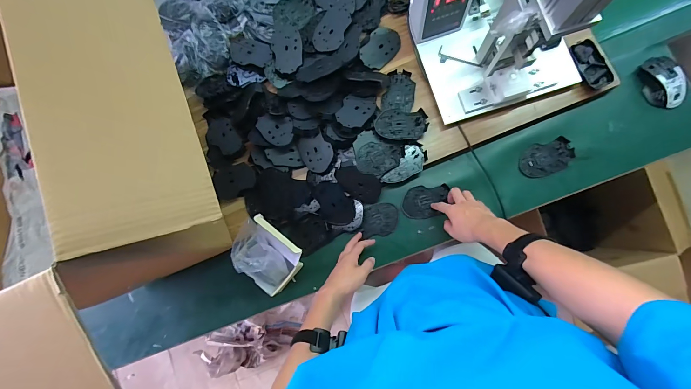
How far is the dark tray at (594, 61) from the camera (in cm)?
65.9
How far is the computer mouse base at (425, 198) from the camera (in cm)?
70.3
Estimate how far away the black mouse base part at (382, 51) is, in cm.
73.0
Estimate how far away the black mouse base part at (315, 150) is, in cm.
69.9
